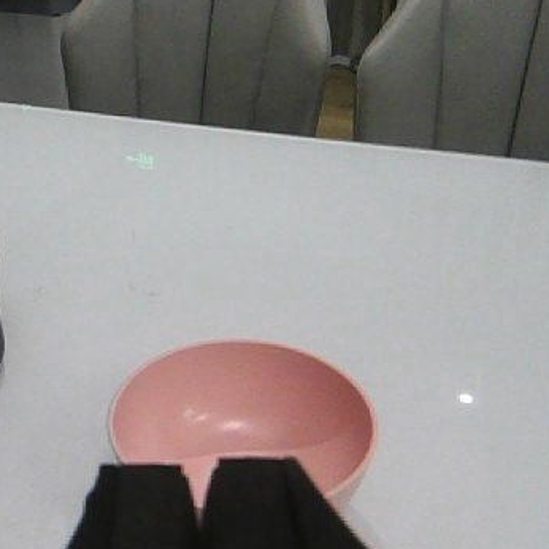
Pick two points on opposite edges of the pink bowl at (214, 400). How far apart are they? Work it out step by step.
Actual span ≈ 13.1 cm
Edges: (110, 423), (375, 426)
Span in the image = √((375 − 110)² + (426 − 423)²) = 265 px
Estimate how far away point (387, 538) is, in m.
0.40
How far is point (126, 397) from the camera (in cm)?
41.2
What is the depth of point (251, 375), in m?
0.45
